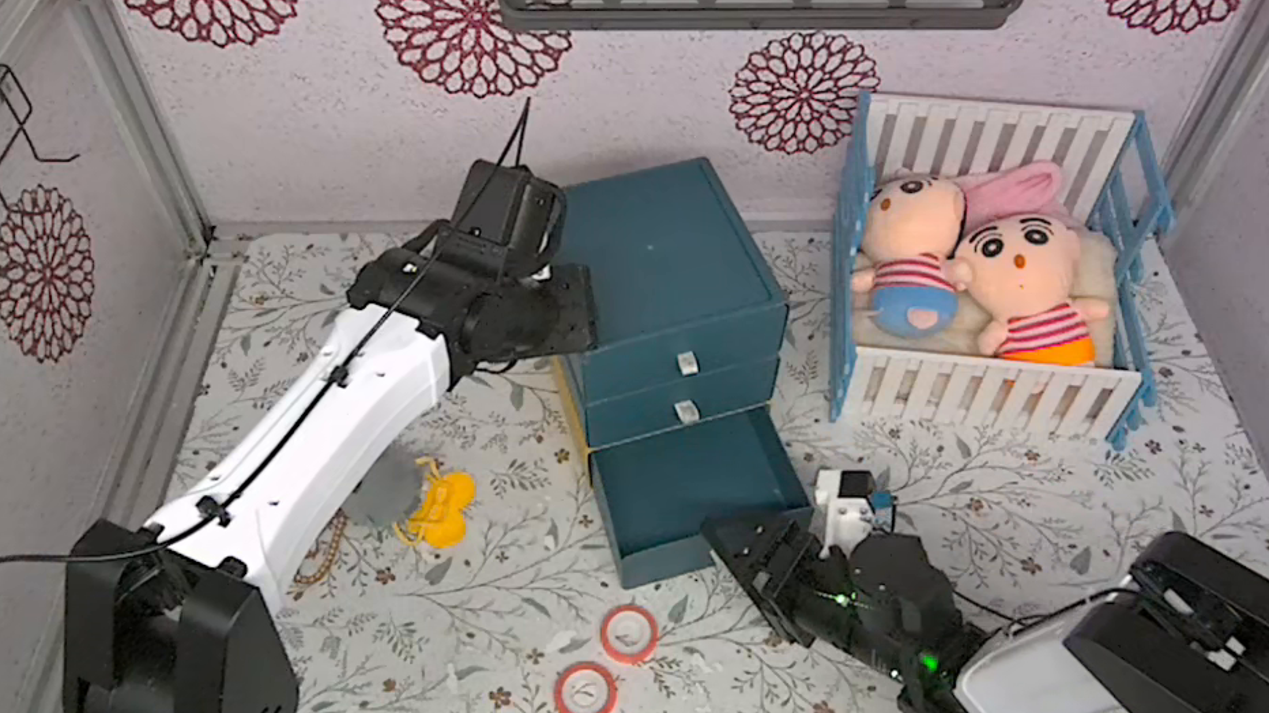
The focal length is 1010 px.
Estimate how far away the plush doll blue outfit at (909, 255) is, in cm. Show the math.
Opposite edges: (902, 337), (916, 173)
Real size: about 17.3 cm
Size in the image = sqrt((916 - 902)^2 + (337 - 173)^2) = 165 px
Distance = focal length * real size / size in the image = 1010 * 17.3 / 165 = 105.9 cm
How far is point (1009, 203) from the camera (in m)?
1.102
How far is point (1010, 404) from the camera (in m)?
1.025
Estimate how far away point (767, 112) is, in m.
1.174
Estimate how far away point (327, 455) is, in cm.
50.9
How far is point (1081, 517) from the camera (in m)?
0.996
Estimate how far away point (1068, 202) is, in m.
1.147
